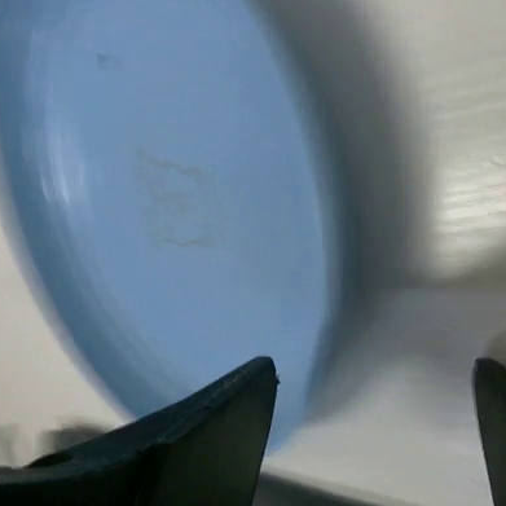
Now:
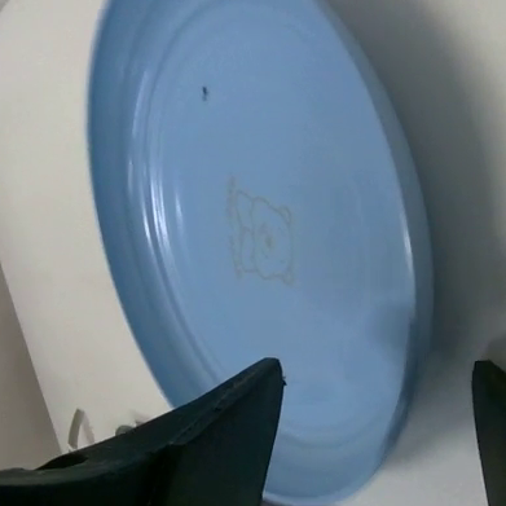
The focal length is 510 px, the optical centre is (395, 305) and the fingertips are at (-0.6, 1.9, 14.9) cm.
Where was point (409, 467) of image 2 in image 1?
[329, 422]
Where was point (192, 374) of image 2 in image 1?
[118, 355]
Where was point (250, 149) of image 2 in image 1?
[159, 117]
